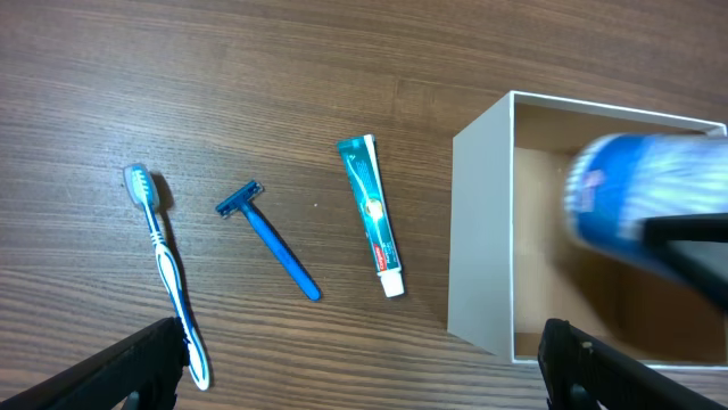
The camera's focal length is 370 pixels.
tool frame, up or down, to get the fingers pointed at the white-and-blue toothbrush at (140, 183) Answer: Down
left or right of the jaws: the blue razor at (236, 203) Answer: Left
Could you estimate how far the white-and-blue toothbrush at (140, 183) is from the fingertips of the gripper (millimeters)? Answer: 263 mm
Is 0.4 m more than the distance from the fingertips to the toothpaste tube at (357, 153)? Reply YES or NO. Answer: YES
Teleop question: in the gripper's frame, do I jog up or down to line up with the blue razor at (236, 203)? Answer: Down
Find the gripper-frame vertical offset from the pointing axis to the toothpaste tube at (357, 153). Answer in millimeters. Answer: Down: 32 mm
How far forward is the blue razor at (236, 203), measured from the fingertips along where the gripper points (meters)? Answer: 0.206 m
